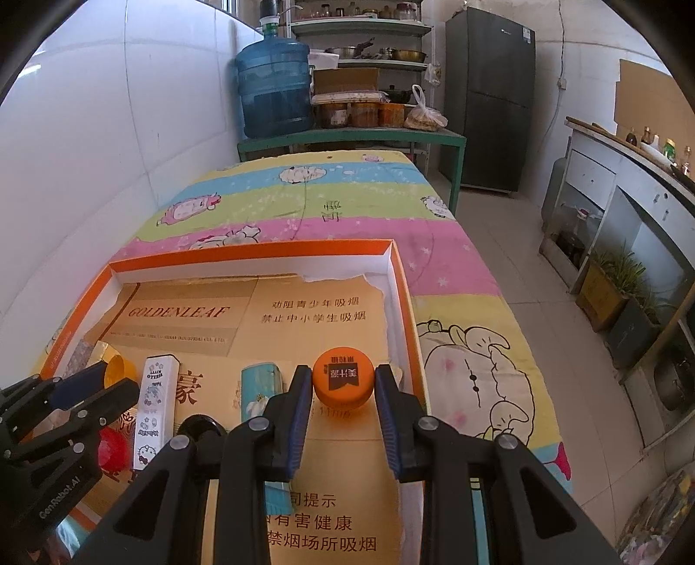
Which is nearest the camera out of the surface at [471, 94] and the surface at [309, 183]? surface at [309, 183]
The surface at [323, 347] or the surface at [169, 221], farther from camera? surface at [169, 221]
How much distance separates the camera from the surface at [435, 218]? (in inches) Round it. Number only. 12
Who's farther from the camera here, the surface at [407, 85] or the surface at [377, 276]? surface at [407, 85]
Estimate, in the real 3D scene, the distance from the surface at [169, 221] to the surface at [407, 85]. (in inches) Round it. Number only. 83
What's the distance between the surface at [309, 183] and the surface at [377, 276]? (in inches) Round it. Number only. 10
